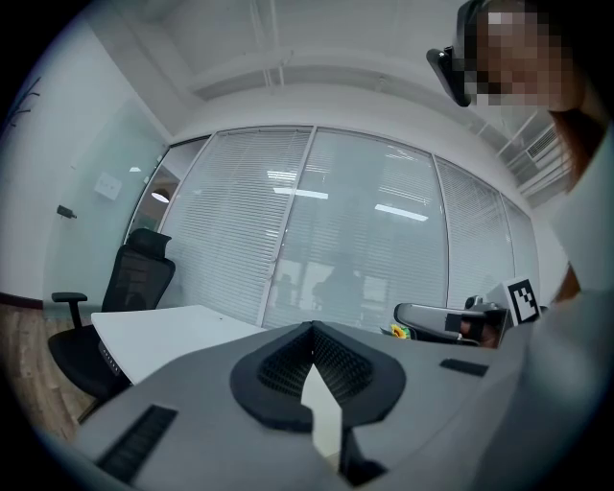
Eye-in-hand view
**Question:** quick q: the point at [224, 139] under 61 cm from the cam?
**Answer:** No.

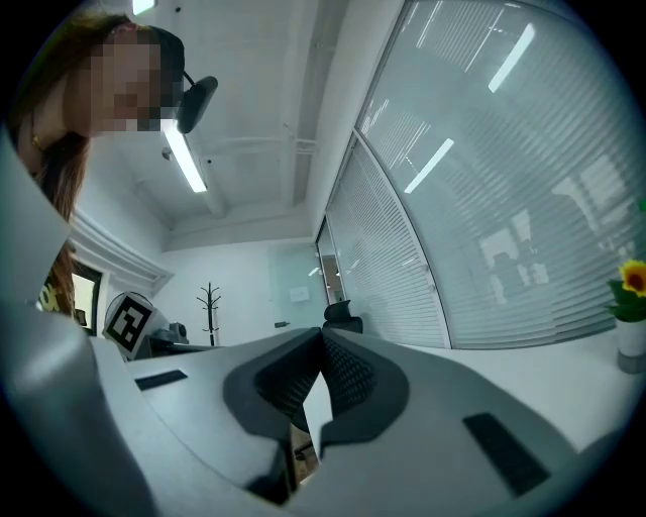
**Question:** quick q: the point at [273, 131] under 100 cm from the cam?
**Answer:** No.

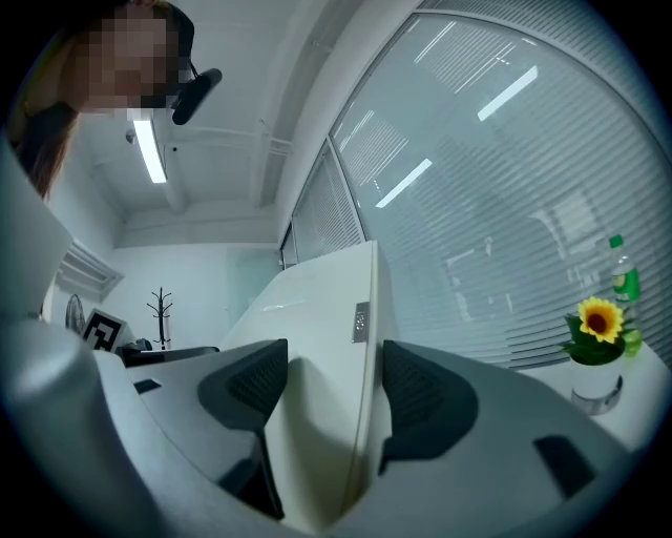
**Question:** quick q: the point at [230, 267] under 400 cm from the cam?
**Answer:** Yes.

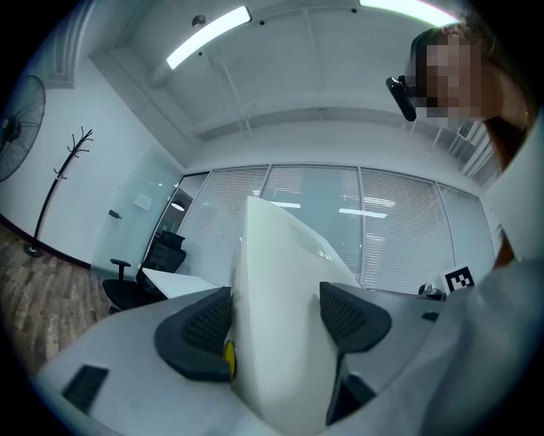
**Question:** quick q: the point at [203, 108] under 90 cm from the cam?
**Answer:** No.

